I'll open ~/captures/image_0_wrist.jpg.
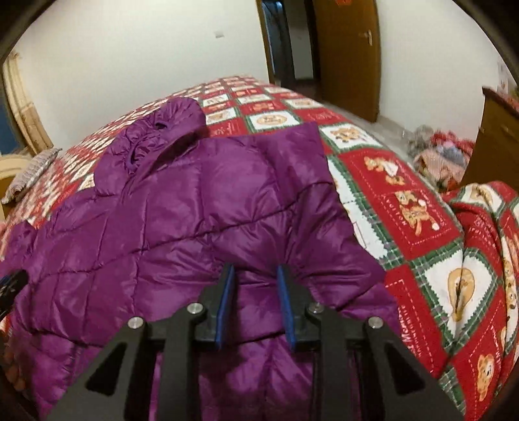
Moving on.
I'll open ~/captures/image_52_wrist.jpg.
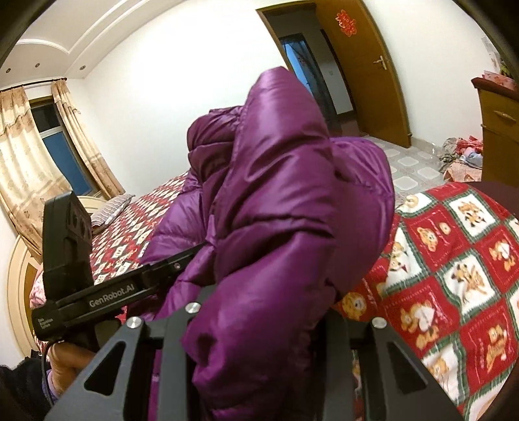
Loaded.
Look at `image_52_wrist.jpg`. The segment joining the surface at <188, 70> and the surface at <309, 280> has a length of 229.4 cm.
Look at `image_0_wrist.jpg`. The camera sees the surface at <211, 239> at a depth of 14.1 cm.
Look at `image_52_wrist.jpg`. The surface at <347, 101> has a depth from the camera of 255.9 cm.
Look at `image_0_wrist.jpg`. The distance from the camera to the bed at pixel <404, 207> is 15.2 cm.
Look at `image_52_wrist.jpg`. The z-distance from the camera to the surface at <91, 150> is 145.4 cm.
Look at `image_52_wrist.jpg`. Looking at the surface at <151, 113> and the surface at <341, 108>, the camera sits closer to the surface at <151, 113>.
